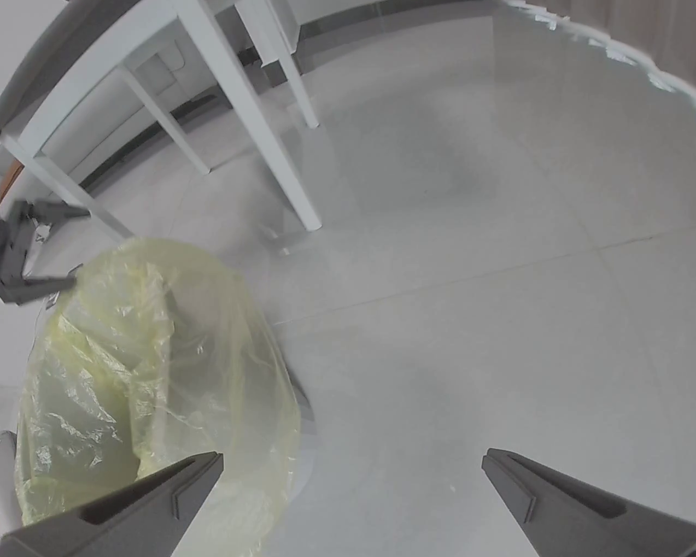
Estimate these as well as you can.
From the camera's viewpoint, is the point at 223,208 closer in than the point at 562,410? Reply YES or NO.
NO
Could you estimate how far the point at 457,378 is from the camera in cm? Answer in a sentence.
In this image, the depth of the point at 457,378 is roughly 33.4 centimetres.
Let me know the depth of the point at 444,274. (Unit: cm) Answer in a sentence.
Relative to the camera, the point at 444,274 sits at a depth of 42.7 centimetres.
what depth is the point at 526,546 at
(Unit: cm) Answer in a sentence.
From where the picture was taken, the point at 526,546 is about 19.5 centimetres away.
